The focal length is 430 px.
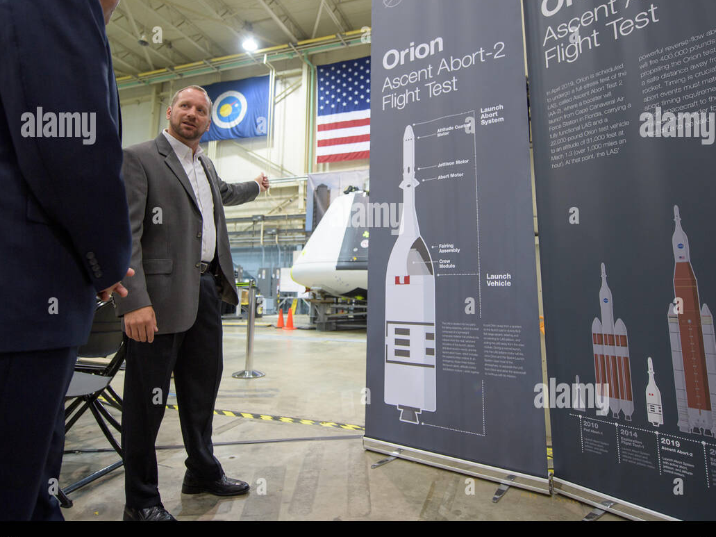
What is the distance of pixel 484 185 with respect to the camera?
231 centimetres

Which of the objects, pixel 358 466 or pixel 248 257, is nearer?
pixel 358 466

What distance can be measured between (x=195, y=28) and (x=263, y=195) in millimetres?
5876

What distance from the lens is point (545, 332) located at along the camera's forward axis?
6.86ft

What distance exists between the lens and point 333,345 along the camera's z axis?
23.8 ft

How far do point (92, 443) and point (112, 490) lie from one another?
87cm

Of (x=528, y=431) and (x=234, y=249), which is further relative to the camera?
(x=234, y=249)

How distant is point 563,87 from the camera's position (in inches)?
79.6

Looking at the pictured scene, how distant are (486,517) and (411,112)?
7.19ft

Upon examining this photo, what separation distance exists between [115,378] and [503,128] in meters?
4.75

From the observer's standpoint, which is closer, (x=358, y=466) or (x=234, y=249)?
(x=358, y=466)

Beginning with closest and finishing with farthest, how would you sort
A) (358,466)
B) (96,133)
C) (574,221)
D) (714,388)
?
(96,133), (714,388), (574,221), (358,466)

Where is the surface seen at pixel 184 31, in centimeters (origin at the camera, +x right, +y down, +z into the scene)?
(-574, -785, 1390)

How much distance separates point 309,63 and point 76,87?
1527 centimetres

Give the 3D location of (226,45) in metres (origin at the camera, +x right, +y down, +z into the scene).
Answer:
(-4.65, -7.92, 14.88)

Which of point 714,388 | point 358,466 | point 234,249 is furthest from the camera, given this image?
point 234,249

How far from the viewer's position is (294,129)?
14.9m

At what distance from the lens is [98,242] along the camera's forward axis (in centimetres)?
95

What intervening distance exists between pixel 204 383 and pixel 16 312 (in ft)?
4.14

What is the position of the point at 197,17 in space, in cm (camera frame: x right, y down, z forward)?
(-508, -798, 1328)

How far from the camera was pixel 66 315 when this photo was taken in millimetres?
922

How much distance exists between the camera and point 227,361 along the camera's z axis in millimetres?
5826

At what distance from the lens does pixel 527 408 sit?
210cm
